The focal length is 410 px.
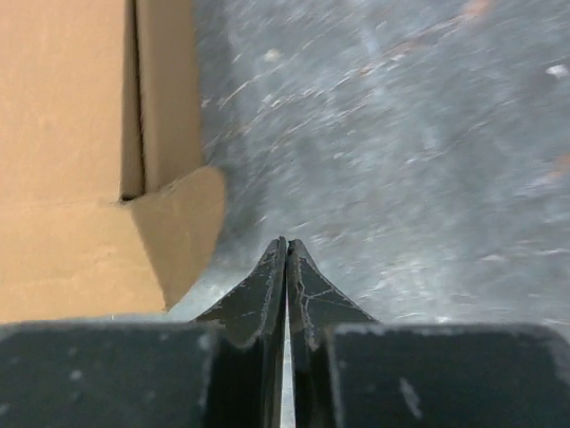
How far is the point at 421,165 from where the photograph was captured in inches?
9.08

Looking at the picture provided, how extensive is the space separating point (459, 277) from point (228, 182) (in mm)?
144

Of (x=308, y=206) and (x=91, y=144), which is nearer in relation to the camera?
(x=91, y=144)

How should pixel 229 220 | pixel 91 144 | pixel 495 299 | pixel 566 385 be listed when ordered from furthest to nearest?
1. pixel 229 220
2. pixel 495 299
3. pixel 91 144
4. pixel 566 385

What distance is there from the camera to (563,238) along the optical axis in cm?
21.5

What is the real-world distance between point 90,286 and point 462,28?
0.785 feet

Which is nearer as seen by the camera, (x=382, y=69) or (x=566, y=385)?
(x=566, y=385)

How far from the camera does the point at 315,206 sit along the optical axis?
0.241 m

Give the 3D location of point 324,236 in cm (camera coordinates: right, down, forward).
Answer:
(2.3, 1.3, 24.0)

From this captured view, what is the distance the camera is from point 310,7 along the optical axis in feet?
0.808

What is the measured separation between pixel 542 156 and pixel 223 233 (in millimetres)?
185

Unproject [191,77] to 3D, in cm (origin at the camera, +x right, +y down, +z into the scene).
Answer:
(-5.7, -8.3, 24.9)

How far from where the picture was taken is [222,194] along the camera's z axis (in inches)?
8.66

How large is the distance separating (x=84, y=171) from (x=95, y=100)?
0.107 feet

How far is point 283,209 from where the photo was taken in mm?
245

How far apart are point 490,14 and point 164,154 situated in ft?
0.641

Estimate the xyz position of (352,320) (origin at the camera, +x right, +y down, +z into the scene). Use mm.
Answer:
(13, 20, 79)

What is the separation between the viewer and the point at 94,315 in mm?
200

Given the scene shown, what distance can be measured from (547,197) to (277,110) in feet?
0.519

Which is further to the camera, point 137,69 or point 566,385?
point 137,69

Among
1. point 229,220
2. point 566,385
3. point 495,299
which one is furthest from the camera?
point 229,220

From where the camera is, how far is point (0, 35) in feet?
0.670

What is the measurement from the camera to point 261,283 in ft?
0.334
